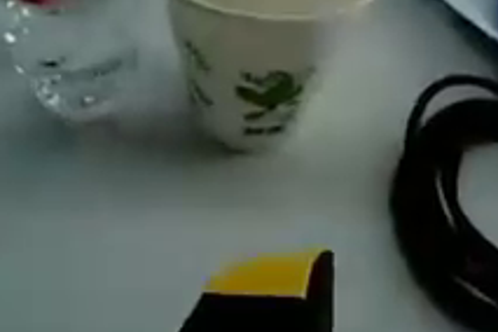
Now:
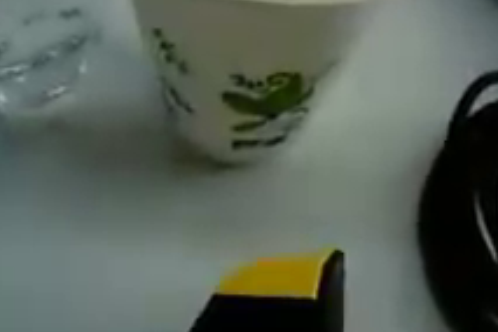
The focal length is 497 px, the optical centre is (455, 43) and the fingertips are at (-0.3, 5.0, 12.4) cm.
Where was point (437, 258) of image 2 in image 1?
[407, 229]
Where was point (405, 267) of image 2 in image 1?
[381, 236]
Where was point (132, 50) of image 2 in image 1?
[168, 57]
